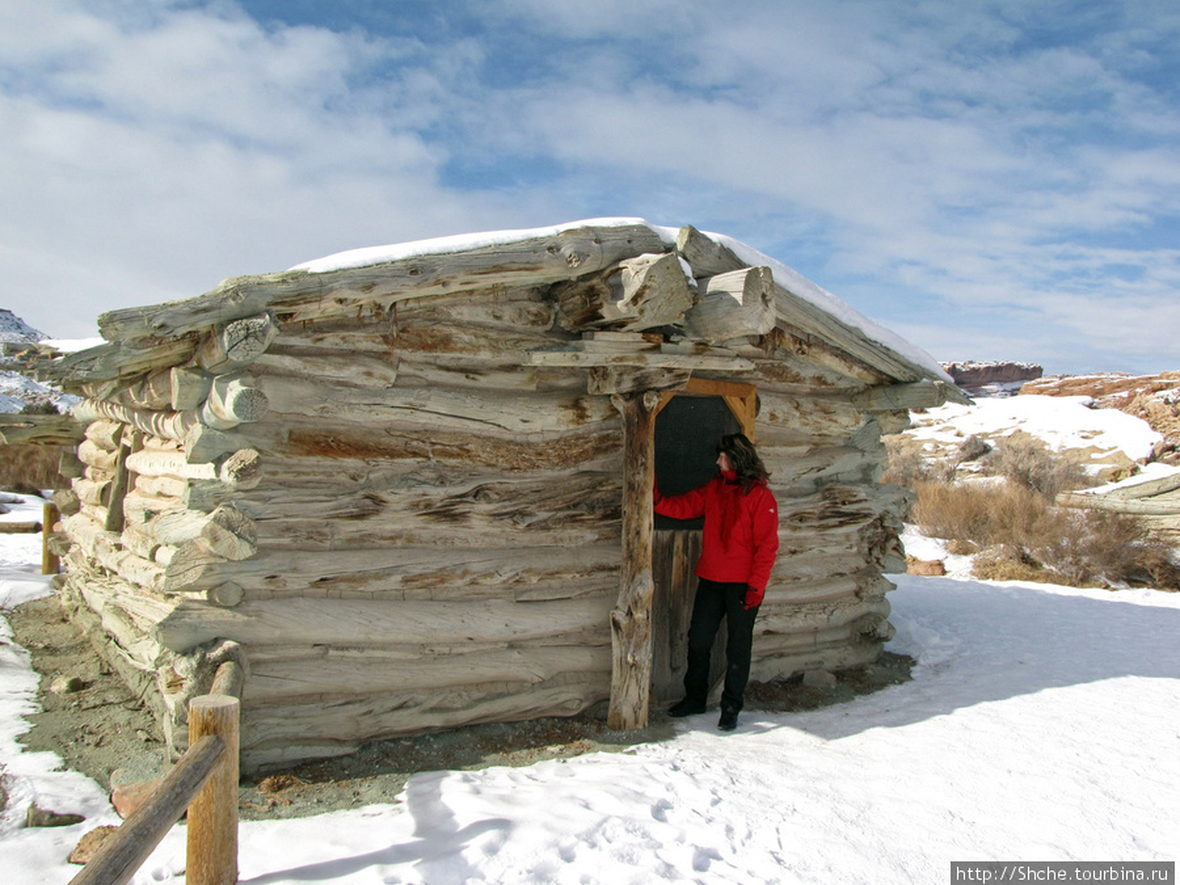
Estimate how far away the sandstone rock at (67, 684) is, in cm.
565.6
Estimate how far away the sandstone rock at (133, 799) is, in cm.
377.3
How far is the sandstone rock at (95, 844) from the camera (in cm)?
344.9
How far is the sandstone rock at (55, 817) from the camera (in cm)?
368.4
